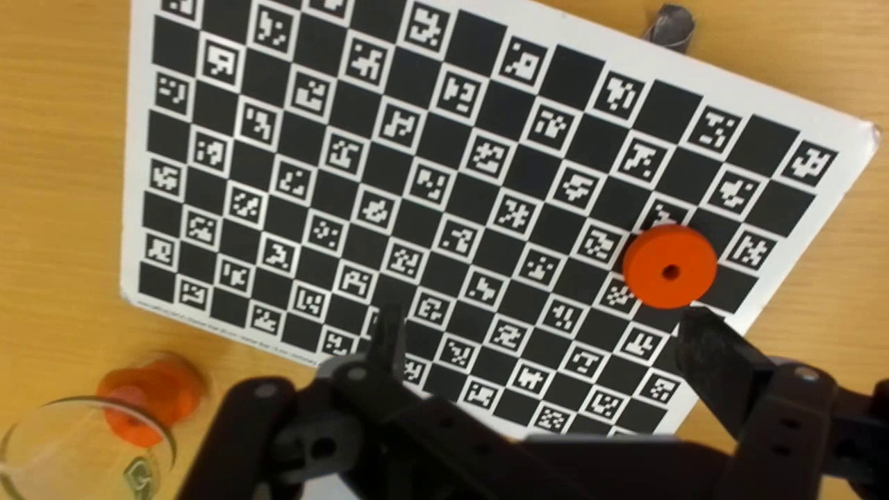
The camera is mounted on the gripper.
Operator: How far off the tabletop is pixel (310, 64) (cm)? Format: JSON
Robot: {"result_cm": 1.5}
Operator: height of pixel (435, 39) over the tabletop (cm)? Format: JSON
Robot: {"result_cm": 1.8}
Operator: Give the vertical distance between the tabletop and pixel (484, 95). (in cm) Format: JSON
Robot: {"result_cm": 1.7}
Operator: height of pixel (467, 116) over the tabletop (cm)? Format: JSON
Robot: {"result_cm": 1.6}
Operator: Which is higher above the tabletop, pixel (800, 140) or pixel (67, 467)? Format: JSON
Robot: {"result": "pixel (67, 467)"}
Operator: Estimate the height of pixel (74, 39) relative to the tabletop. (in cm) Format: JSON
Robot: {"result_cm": 0.0}
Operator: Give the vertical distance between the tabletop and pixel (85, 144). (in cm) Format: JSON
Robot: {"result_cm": 0.0}
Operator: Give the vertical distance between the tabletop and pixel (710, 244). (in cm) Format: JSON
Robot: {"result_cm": 1.6}
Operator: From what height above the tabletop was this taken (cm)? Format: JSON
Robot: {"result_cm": 23.3}
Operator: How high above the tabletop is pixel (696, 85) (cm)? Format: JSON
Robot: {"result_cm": 1.9}
